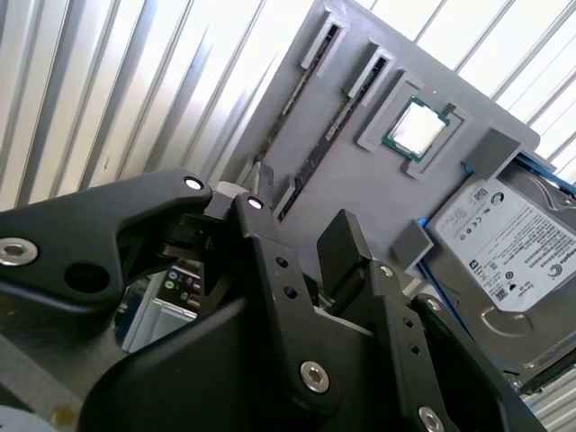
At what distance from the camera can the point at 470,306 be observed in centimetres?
23.4

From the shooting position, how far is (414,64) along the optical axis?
0.799ft

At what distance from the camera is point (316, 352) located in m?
0.068

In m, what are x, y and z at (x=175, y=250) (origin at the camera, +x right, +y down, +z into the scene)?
(-0.032, 0.010, 0.102)

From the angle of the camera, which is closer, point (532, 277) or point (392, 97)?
point (532, 277)

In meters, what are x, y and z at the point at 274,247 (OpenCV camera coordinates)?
(-0.003, 0.008, 0.093)

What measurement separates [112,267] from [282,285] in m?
0.035

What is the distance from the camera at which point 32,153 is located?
0.895ft

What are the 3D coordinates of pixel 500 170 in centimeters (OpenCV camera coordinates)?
(15.0, -3.1, 24.7)

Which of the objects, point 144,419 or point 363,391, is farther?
point 363,391

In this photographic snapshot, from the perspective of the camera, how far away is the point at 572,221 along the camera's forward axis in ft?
0.651

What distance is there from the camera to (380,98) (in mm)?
251

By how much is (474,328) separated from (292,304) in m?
0.198

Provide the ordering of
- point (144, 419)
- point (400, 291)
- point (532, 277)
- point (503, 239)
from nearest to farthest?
point (144, 419) < point (400, 291) < point (532, 277) < point (503, 239)

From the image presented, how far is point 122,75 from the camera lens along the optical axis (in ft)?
0.811

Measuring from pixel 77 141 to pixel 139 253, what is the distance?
0.722 ft

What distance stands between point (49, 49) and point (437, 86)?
0.269 metres

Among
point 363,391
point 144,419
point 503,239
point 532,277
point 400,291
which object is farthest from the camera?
point 503,239

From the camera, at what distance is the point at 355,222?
154mm

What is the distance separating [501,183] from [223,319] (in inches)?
9.74

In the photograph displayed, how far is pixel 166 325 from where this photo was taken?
265 mm

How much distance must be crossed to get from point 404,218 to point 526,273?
109 mm

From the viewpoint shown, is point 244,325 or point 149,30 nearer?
point 244,325
